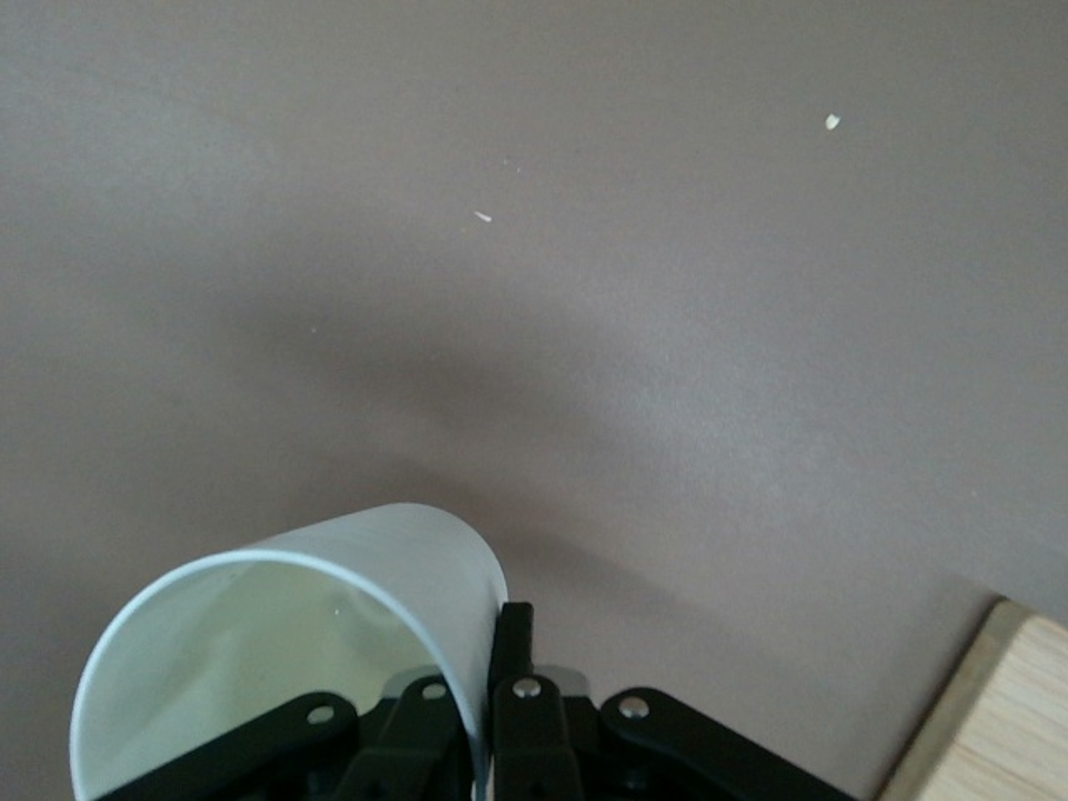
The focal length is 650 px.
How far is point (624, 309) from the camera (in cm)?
22.8
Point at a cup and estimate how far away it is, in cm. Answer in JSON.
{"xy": [342, 604], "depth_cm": 20.1}
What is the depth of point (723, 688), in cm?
23.2
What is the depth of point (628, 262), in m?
0.23
